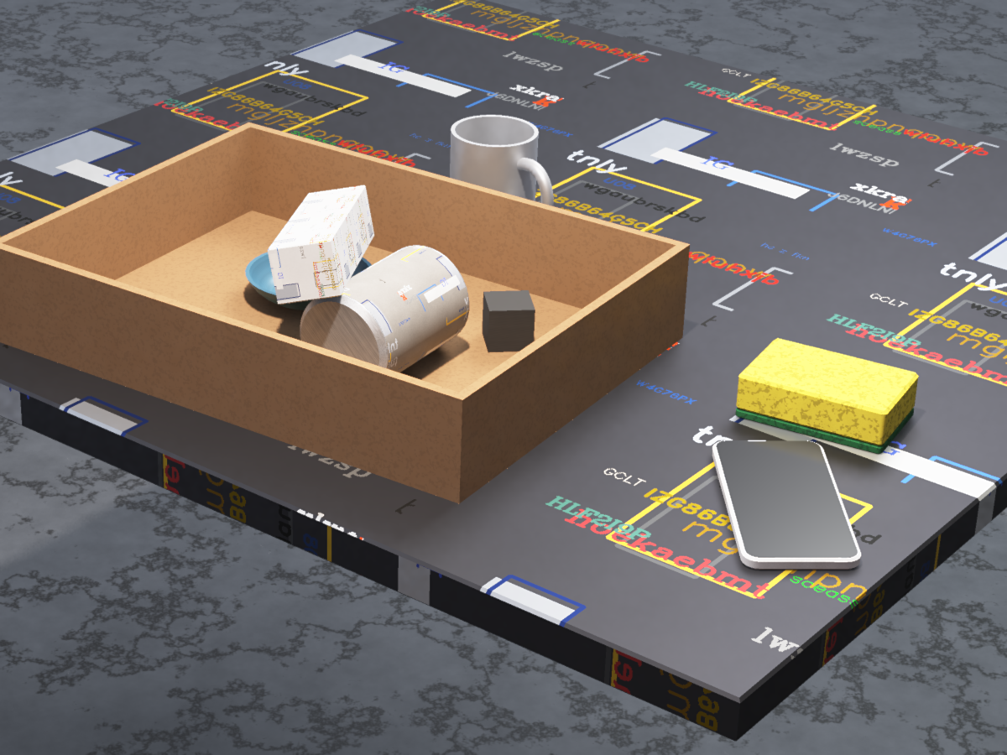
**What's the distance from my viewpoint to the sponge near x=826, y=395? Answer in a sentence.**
The camera is separated from the sponge near x=826, y=395 by 160 centimeters.

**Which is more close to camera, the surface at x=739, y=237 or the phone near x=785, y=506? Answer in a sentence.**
In the comparison between the surface at x=739, y=237 and the phone near x=785, y=506, the closer to the camera is the phone near x=785, y=506.

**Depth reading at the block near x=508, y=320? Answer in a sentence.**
The z-distance from the camera to the block near x=508, y=320 is 170 centimeters.

